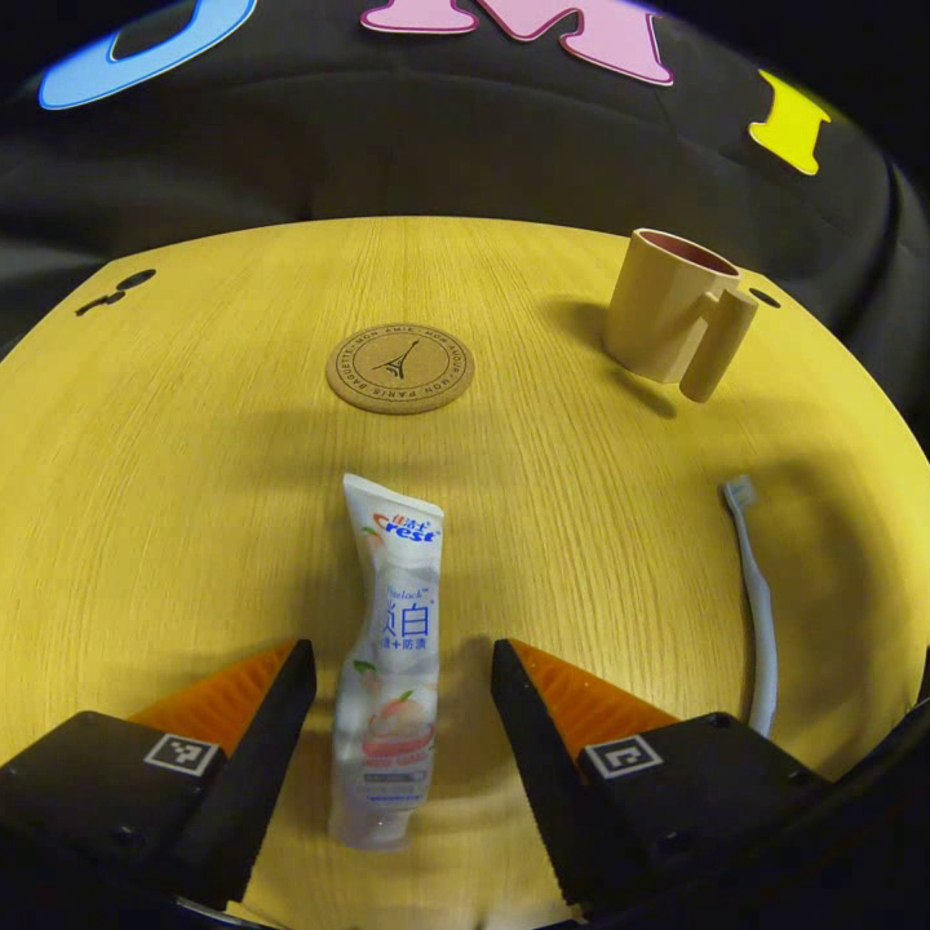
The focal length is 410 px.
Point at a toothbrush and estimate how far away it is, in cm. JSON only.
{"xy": [738, 488], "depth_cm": 18.5}
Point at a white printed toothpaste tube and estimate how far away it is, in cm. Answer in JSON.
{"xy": [388, 673], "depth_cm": 11.7}
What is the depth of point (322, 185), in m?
0.381
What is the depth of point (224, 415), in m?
0.220
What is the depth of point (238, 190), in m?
0.366
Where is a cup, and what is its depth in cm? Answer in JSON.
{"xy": [681, 308], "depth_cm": 19.3}
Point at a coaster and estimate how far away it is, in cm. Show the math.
Pixel: (399, 370)
Edges: (327, 368), (472, 368)
Span in pixels = 472 - 327 = 145 px
True span ≈ 8.8 cm
Depth = focal length × true span / span in pixels = 410 × 8.8 / 145 = 24.9 cm
